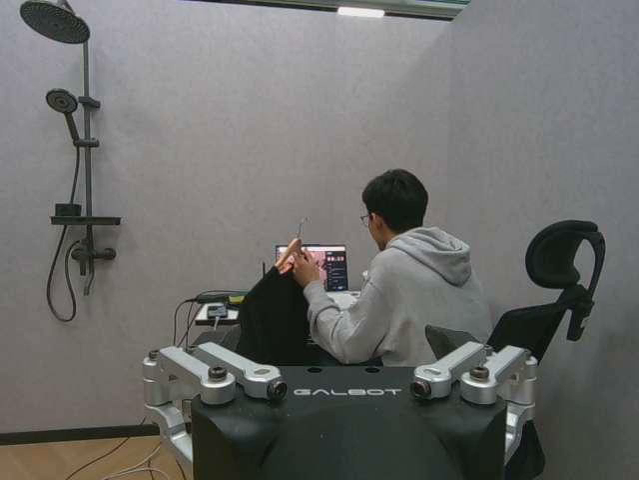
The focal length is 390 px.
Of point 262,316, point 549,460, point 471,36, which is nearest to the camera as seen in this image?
point 262,316

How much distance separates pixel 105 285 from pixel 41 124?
0.809 meters

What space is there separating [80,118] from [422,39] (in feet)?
5.721

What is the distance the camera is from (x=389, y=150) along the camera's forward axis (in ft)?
6.728

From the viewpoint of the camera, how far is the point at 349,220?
2050 mm

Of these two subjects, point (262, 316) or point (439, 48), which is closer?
point (262, 316)

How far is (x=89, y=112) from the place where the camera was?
1815mm

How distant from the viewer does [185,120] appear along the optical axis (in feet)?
6.258

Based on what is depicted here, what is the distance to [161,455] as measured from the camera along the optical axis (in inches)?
71.22

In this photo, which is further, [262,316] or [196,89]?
[196,89]

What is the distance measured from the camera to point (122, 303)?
1928 mm

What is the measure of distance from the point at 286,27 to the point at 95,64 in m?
0.926

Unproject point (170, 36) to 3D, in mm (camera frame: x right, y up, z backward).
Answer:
(-698, 995, -1872)

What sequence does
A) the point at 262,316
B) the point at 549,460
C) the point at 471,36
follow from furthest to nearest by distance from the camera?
1. the point at 471,36
2. the point at 549,460
3. the point at 262,316

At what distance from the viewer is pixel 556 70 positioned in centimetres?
132.2

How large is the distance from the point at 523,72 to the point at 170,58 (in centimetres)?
156.1

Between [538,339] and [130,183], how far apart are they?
1.807 meters

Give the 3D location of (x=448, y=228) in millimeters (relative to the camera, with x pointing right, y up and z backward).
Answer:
(697, 79, -2056)

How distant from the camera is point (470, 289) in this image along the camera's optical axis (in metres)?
1.104

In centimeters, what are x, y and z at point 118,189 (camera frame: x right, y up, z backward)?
(-95.4, 26.2, -189.0)

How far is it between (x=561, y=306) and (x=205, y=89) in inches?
68.75

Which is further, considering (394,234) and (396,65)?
(396,65)

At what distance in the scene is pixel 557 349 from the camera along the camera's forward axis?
1319 mm
